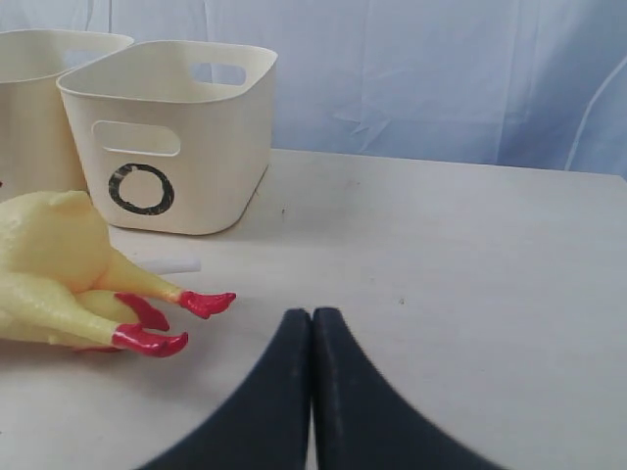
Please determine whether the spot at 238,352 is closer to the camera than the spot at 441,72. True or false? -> True.
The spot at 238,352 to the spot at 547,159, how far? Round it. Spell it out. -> Twenty-six inches.
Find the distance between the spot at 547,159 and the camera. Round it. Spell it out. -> Thirty-one inches.
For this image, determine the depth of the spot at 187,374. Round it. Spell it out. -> Fourteen inches.
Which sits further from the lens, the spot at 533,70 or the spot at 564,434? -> The spot at 533,70.
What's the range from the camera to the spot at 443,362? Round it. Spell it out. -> Fourteen inches.
